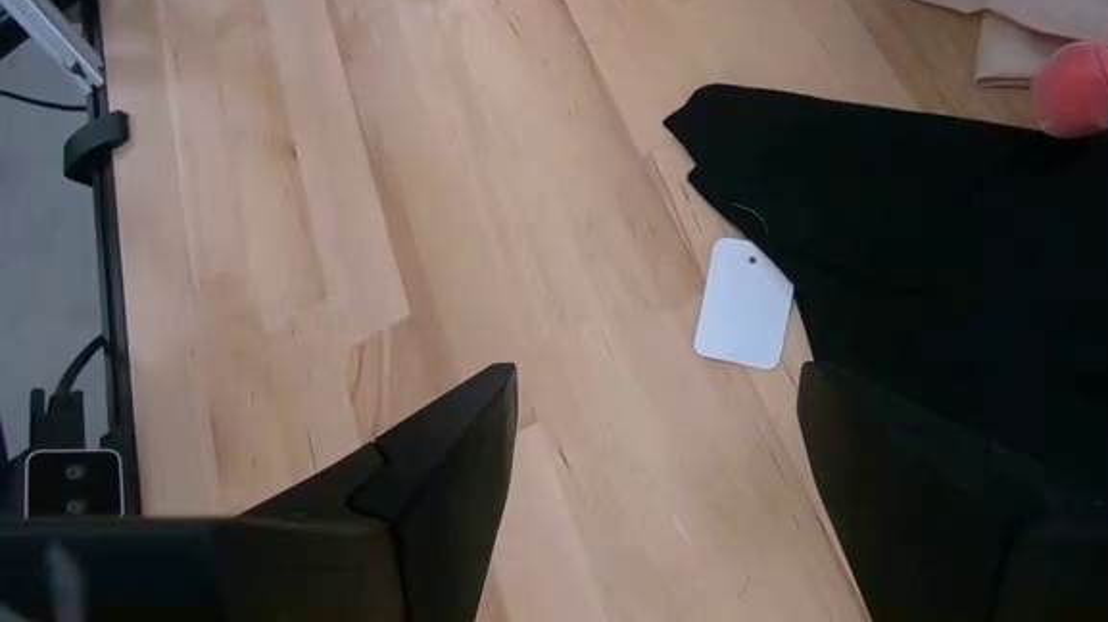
(1) If the hand sits mid-frame, which side of it, left or right, has less room to spare because of the small white tag seen at (749, 288)?
Solution: right
(2) Panning which way, right or left, would be sensible if you want the black cloth seen at (1001, 256) centred in the shot?
Solution: right
